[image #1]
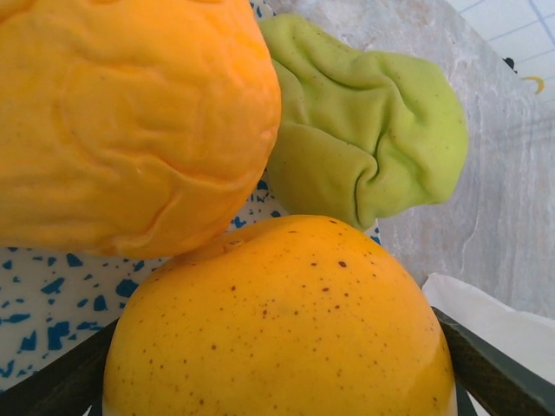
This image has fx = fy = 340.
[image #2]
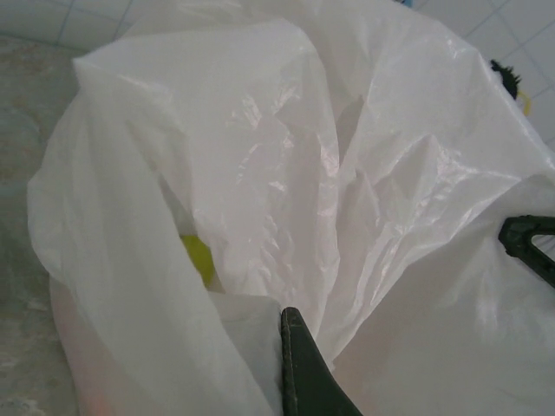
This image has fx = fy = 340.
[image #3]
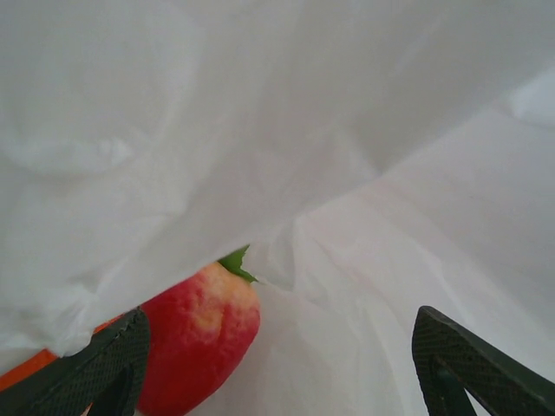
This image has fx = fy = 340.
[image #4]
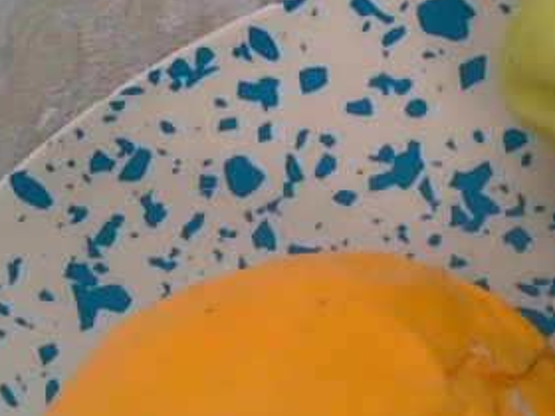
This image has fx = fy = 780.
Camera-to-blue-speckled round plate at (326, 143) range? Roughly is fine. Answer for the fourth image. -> The camera is separated from the blue-speckled round plate at (326, 143) by 118 millimetres.
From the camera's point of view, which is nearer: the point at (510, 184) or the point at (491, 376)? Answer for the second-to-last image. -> Of the point at (510, 184) and the point at (491, 376), the shallower in depth is the point at (491, 376).
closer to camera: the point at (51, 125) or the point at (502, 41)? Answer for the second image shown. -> The nearer to the camera, of the point at (51, 125) and the point at (502, 41), is the point at (51, 125).
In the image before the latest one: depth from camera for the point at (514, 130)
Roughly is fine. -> The depth of the point at (514, 130) is 396 millimetres.
